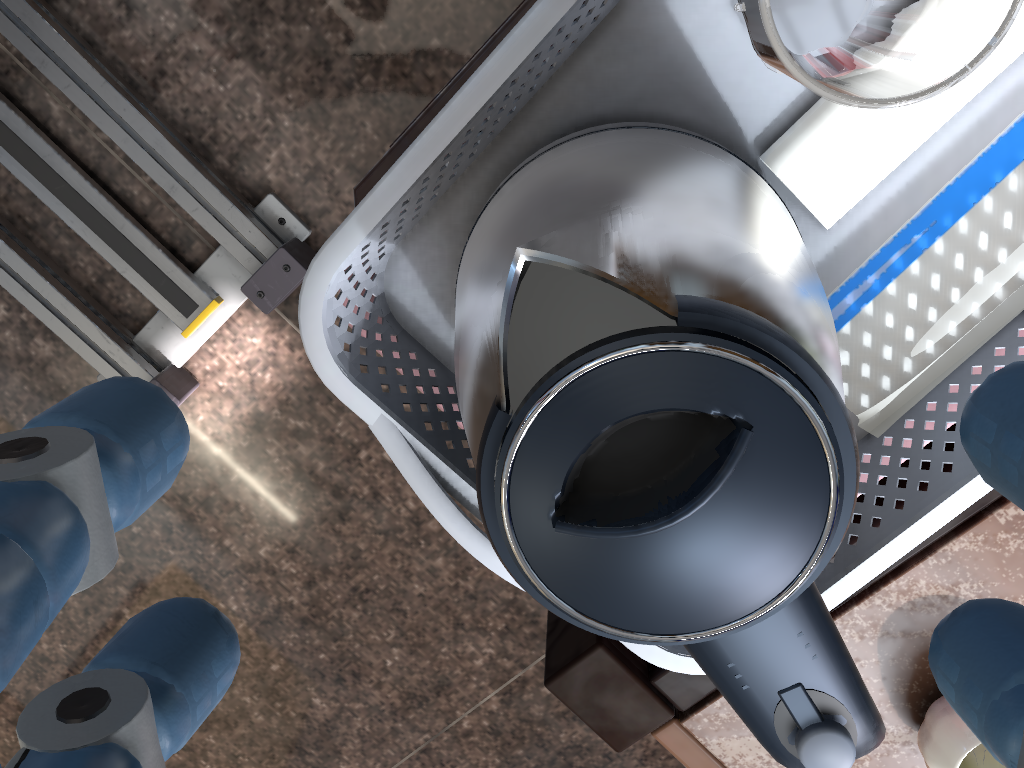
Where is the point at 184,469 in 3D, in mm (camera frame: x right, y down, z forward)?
(-400, 104, 1119)

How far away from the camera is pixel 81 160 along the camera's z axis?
99.4 centimetres

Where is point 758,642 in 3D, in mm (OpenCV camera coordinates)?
(72, 76, 269)

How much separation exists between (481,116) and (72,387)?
35.12 inches

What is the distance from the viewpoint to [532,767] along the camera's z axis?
1.245 meters

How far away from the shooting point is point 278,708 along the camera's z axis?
1.239m

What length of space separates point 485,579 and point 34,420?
3.468 ft

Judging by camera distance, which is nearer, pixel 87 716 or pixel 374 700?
pixel 87 716

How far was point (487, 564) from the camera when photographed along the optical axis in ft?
1.351

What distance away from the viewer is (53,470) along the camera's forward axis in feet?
0.337

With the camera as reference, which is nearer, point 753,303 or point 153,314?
point 753,303

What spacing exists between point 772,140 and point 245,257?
2.273 ft

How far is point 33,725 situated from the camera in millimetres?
117

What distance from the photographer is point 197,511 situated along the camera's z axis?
1139 millimetres

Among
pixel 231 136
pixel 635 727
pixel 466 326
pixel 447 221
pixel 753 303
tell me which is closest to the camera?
pixel 753 303

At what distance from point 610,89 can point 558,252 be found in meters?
0.204

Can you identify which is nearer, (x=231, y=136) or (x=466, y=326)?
(x=466, y=326)

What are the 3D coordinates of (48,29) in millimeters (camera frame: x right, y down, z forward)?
(-460, -352, 910)

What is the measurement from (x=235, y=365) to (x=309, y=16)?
39.4cm

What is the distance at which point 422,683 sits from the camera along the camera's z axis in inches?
47.56

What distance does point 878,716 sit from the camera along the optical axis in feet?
0.946

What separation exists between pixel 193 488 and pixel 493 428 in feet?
3.176

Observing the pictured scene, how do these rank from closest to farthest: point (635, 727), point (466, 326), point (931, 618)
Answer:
point (466, 326)
point (931, 618)
point (635, 727)
